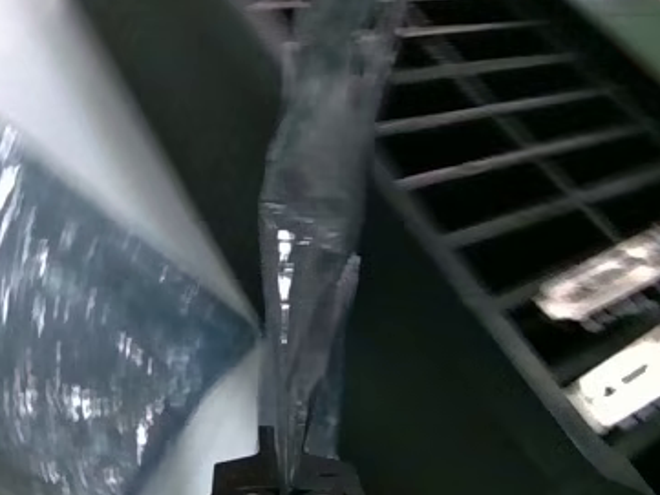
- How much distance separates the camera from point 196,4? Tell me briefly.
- Depth: 41.3 cm.
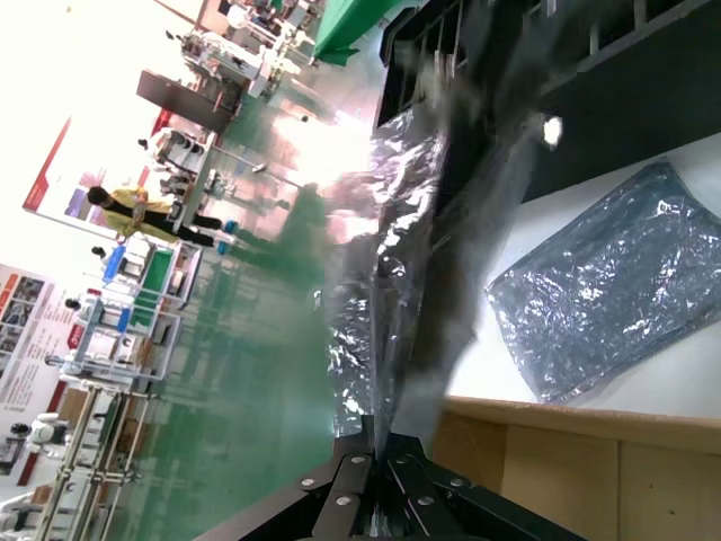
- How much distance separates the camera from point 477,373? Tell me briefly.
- Depth: 54.2 cm.
